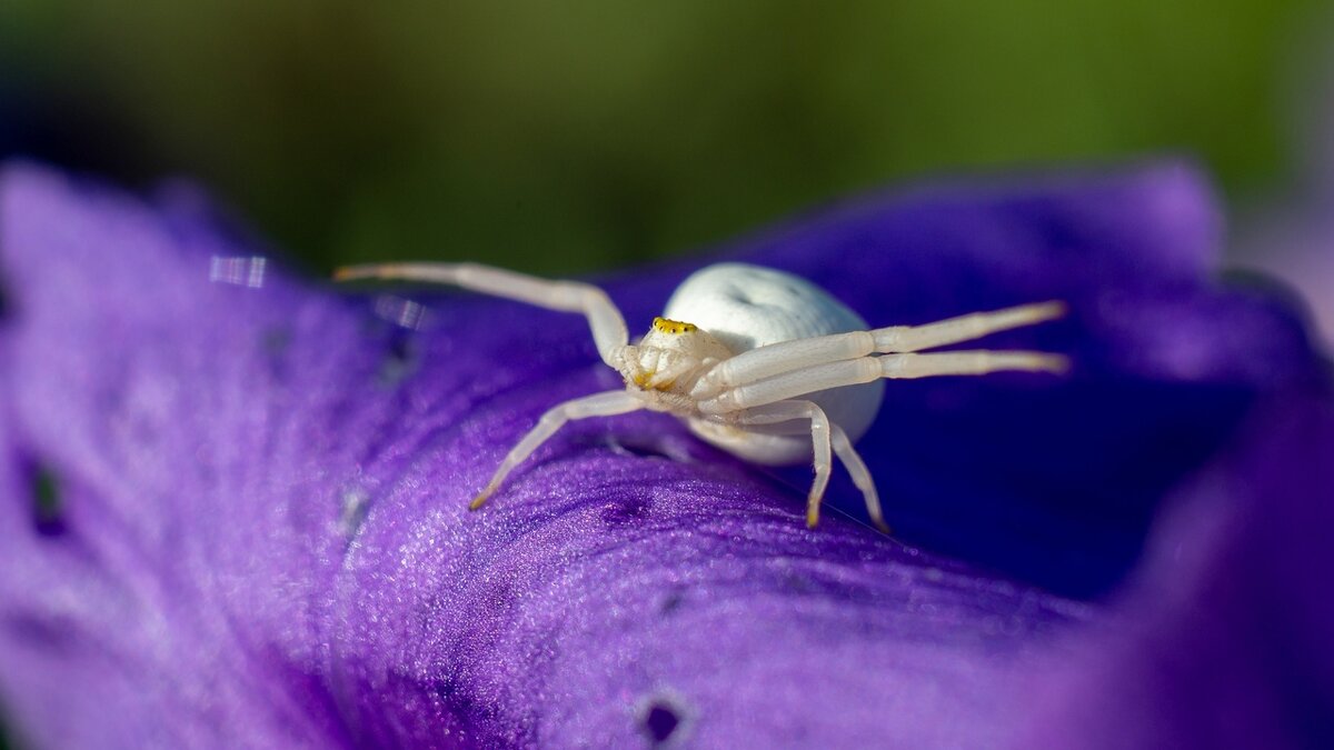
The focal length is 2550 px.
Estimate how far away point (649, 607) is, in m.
0.064
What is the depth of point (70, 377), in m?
0.077
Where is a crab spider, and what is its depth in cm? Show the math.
Pixel: (746, 359)
Edge pixels: (340, 279), (1061, 370)
Apparent size = sqrt((1061 - 340)**2 + (370 - 279)**2) = 727 px
Physical size ~ 2.0 cm
Depth = focal length * physical size / apparent size = 2550 * 2.0 / 727 = 7.0 cm
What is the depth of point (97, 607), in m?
0.074
